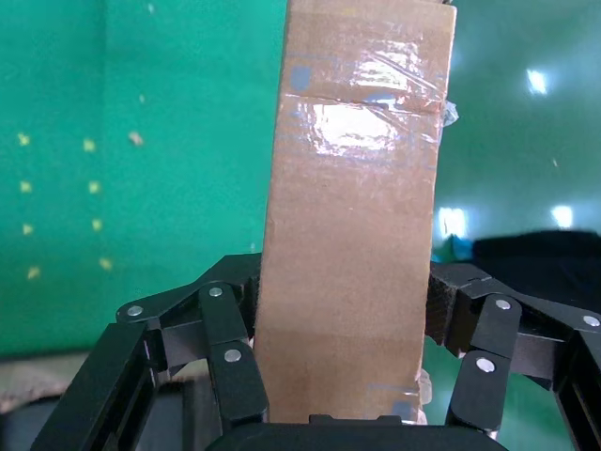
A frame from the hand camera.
(1) Please compare pixel 384,33 and pixel 1,57 and say which is nearer to the camera.
Solution: pixel 384,33
(2) Give me the range from the camera to the box located at 351,215. Measure in cm. No need to be exact.
Solution: approximately 12 cm
(3) From where this photo was taken, how far away is pixel 314,281, in cm? No need to be exact.
Solution: approximately 12 cm
(4) how far away is pixel 185,235 from the camera in this shot
Measure in cm. No need to be exact.
Solution: approximately 55 cm
(5) Find the distance between pixel 332,303 and the camera. Measure in cm. No need to be exact.
Solution: approximately 12 cm
(6) Checking: how far is pixel 227,150 from my camera right now, in cm? No need to be exact.
Solution: approximately 58 cm
(7) What is the distance between the camera and pixel 38,130, in cm? No need to be exact.
Solution: approximately 51 cm
